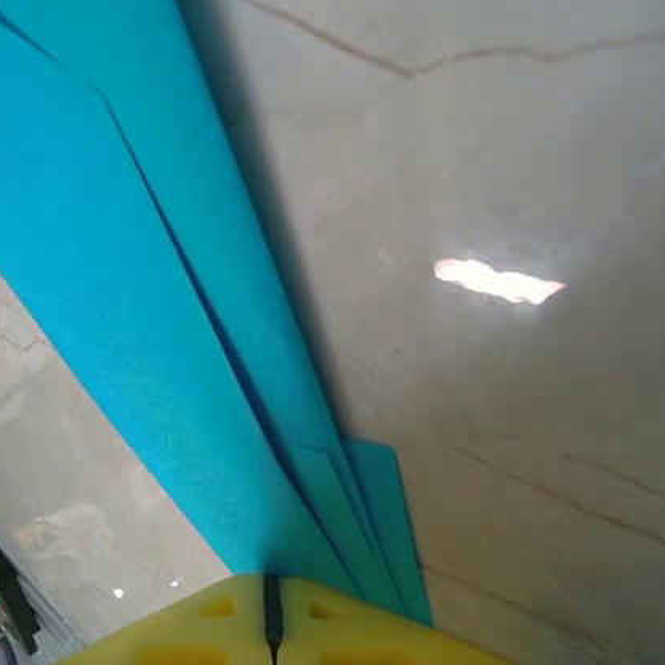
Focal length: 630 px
Question: what's the in-plane offset to the teal sheet seen at (x=53, y=109) from the tool tip's line
No need to be exact.
Answer: 3 cm left, 7 cm up

